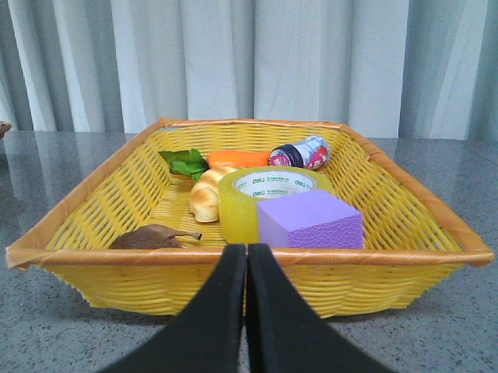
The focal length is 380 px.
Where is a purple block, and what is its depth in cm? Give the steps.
Position in the image: (311, 218)
Endpoints: (258, 219), (362, 219)
Span in the image = 362 − 258 = 104 px
Physical span ≈ 7.7 cm
Depth = focal length × physical span / span in the image = 380 × 7.7 / 104 = 28.1 cm
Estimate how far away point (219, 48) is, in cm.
68.4
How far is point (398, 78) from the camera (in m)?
0.696
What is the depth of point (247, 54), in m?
0.716
